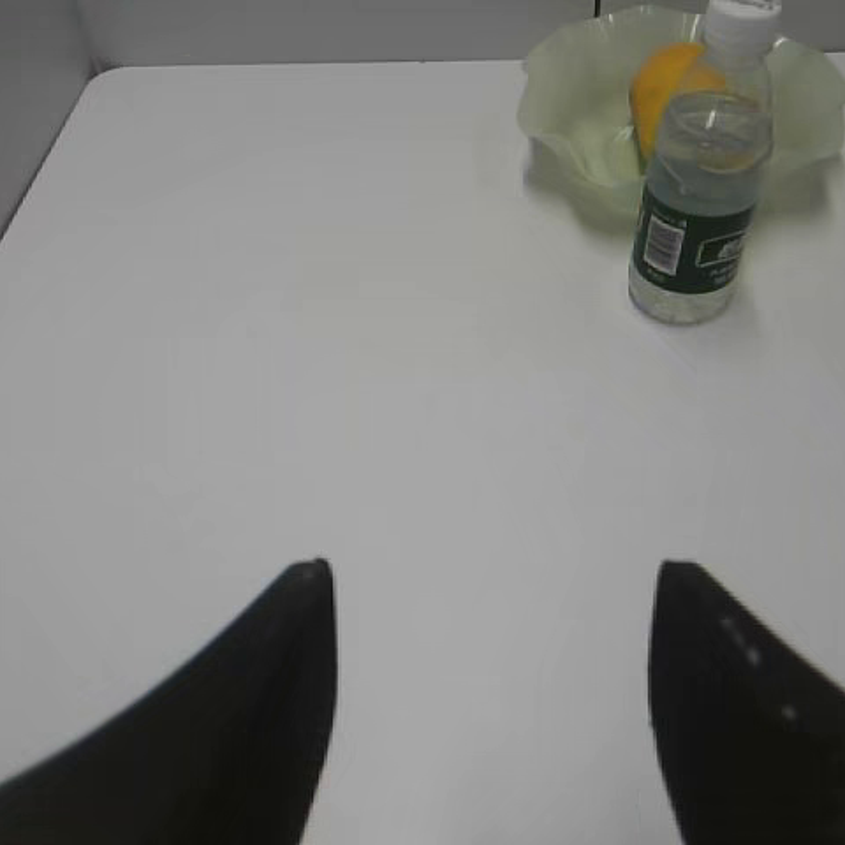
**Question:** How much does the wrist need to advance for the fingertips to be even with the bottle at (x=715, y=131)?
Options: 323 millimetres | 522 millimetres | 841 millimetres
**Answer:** 323 millimetres

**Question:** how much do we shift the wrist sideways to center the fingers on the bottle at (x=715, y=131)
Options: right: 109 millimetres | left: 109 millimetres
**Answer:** right: 109 millimetres

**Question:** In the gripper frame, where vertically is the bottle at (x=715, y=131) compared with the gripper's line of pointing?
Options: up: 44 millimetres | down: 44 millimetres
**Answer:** up: 44 millimetres

